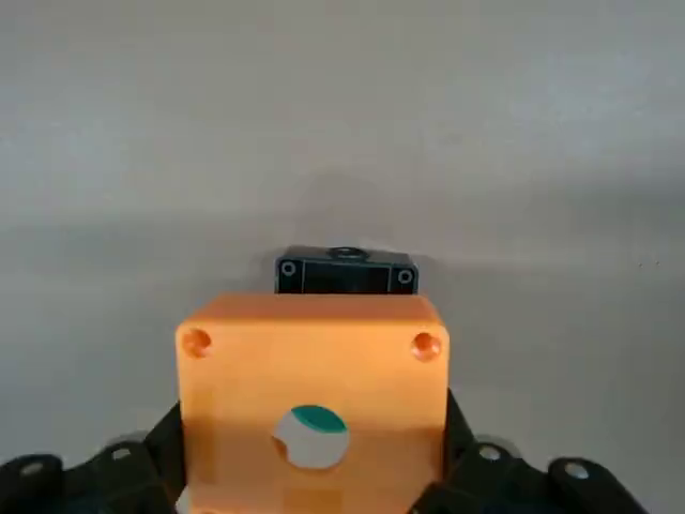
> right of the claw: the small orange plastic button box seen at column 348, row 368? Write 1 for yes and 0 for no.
1
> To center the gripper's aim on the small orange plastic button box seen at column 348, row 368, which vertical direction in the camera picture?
Up
